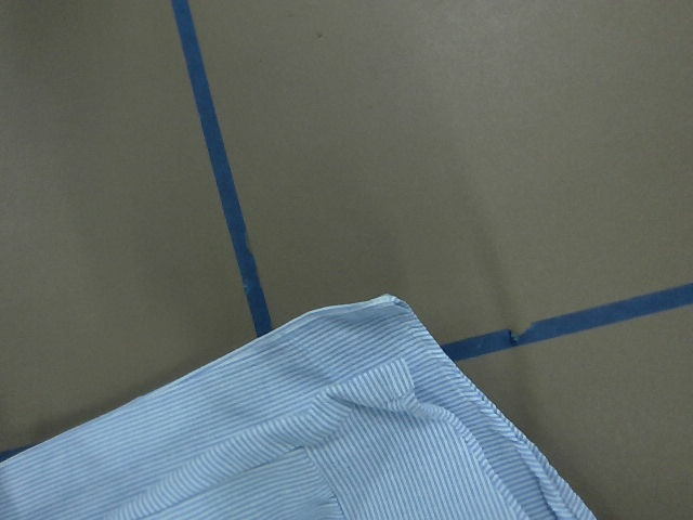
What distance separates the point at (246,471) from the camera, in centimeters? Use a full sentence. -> The point at (246,471) appears at a camera distance of 25.3 centimeters.
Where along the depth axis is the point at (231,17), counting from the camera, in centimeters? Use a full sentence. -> The estimated depth of the point at (231,17) from the camera is 28.5 centimeters.
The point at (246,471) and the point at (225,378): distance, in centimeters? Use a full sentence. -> The segment joining the point at (246,471) and the point at (225,378) has a length of 4.8 centimeters.
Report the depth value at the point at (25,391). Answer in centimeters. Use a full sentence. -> Relative to the camera, the point at (25,391) sits at a depth of 29.2 centimeters.
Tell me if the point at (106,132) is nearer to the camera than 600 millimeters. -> yes
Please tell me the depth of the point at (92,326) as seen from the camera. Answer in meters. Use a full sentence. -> The point at (92,326) has a depth from the camera of 0.288 meters.
